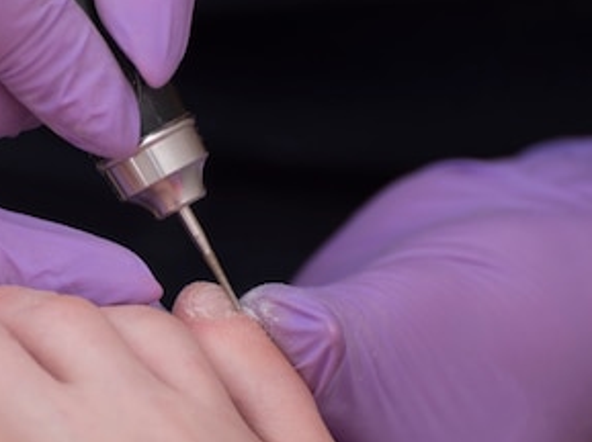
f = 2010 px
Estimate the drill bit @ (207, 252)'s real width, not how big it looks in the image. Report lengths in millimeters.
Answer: 2
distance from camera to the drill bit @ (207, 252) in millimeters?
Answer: 333
